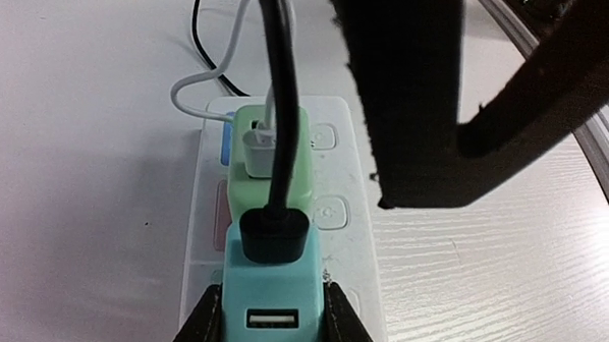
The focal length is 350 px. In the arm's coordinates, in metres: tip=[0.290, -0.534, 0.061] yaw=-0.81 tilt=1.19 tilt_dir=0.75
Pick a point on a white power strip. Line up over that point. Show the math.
White power strip: pixel (340, 214)
Where the gripper would land: (272, 301)
Gap right in the picture ≈ 0.028 m
Gap up in the picture ≈ 0.041 m
Picture right, in the arm's axes = (cos(yaw), sin(yaw)) = (cos(-0.81), sin(-0.81)) = (0.689, -0.724)
Picture up, in the arm's axes = (-sin(yaw), cos(yaw)) = (0.724, 0.689)
Move = gap right × picture right + gap up × picture up = 0.028 × (0.689, -0.724) + 0.041 × (0.724, 0.689) = (0.049, 0.008) m
Goal = tip + move = (0.290, -0.534) + (0.049, 0.008) = (0.339, -0.526) m
Distance to move = √(0.049² + 0.008²) = 0.050 m
Already lined up (within 0.02 m)? 0.050 ≥ 0.02, so no
